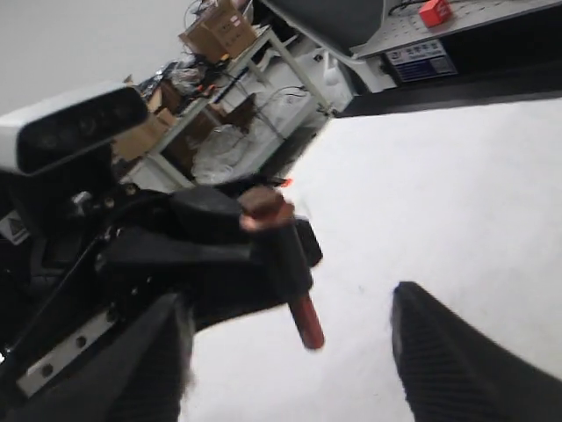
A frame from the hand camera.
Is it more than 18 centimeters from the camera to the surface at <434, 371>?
No.
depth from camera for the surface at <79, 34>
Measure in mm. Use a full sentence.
The z-distance from the camera to the surface at <79, 34> is 3095 millimeters.
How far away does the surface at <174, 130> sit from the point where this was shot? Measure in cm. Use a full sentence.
From the viewpoint of this photo, the surface at <174, 130> is 204.5 centimeters away.
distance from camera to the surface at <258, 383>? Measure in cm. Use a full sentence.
The distance from the camera to the surface at <258, 383> is 47.5 centimeters.
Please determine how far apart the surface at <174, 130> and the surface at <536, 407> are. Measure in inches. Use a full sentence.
The straight-line distance between the surface at <174, 130> and the surface at <536, 407> is 81.9 inches.
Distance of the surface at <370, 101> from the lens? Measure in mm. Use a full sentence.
The range from the camera to the surface at <370, 101> is 792 millimeters.
